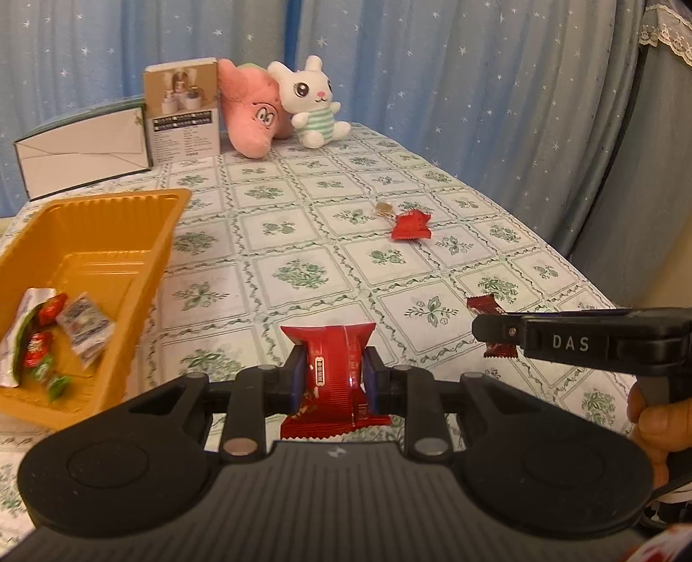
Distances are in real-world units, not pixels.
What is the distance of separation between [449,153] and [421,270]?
746mm

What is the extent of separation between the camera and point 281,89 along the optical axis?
20.56 inches

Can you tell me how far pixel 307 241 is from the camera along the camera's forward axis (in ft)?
1.211

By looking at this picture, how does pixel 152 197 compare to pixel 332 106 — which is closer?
pixel 152 197

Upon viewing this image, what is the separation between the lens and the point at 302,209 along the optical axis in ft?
1.375

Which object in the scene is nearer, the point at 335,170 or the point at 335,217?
the point at 335,217

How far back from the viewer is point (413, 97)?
2.726 feet

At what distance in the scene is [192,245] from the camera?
1.126ft

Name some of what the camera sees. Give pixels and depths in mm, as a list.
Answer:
- red snack packet [332,374]: 135 mm

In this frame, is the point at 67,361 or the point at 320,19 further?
the point at 320,19

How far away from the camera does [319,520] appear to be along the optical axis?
0.139 feet

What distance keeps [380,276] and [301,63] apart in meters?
0.628

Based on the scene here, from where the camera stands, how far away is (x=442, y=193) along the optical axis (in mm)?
510

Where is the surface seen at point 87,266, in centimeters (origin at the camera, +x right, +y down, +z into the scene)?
(-30.1, -1.6, 29.3)

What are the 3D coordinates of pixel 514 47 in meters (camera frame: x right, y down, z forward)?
(0.533, -0.723, 0.722)

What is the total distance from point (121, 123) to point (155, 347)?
0.426m

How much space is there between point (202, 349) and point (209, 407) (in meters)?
0.177

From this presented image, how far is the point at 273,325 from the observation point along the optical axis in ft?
0.900
